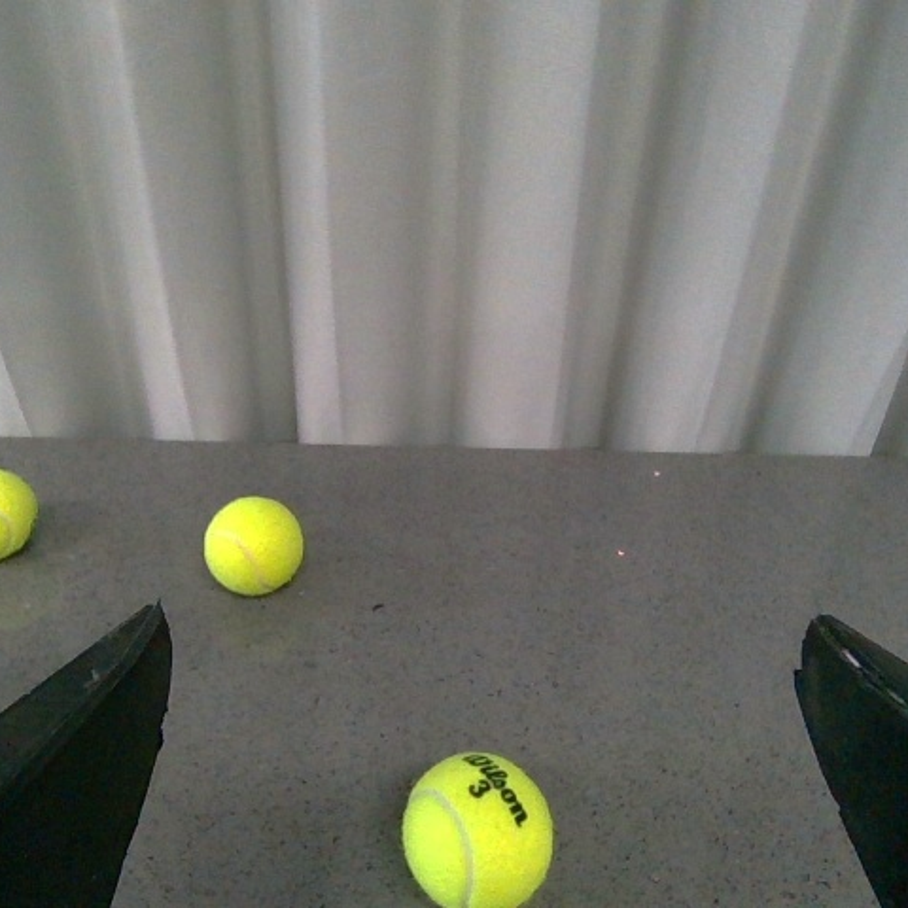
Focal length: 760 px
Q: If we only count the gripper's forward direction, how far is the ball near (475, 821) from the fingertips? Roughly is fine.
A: About 12 centimetres, forward only.
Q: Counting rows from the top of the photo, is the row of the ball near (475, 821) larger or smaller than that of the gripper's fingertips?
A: The row number is larger for the ball near (475, 821).
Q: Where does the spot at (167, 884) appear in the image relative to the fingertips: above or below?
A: The spot at (167, 884) appears below the fingertips in the image.
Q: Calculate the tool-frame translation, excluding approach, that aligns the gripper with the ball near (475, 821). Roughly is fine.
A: It's 2 centimetres right and 21 centimetres down.
